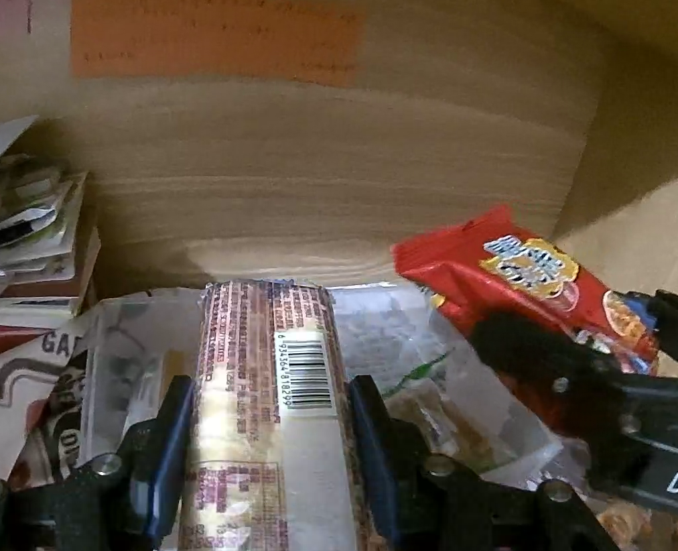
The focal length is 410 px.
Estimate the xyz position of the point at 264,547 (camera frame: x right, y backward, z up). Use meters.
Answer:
(-0.014, -0.074, -0.059)

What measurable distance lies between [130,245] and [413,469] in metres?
0.290

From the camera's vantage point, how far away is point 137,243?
0.982 ft

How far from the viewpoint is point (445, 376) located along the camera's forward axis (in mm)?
347

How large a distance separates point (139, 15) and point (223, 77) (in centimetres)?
7.4

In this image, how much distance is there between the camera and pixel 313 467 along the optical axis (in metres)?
0.091

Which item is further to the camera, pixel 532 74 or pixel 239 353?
pixel 532 74

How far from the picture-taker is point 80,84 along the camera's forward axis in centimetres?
21.3

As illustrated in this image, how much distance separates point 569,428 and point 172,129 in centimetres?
28.4

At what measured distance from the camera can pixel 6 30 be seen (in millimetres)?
165

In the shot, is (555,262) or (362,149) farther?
(362,149)

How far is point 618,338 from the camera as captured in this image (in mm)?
130

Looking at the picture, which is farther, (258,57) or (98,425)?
(258,57)

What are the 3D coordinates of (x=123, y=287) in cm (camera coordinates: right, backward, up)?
(-18.2, -31.7, -1.0)

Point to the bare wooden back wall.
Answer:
[275, 171]

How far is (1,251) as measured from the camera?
15.8cm

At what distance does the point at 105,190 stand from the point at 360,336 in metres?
0.249

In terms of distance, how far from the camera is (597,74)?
35.9cm

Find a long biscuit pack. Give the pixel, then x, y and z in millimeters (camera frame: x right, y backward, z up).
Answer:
(268,439), at (-16, -95, -40)
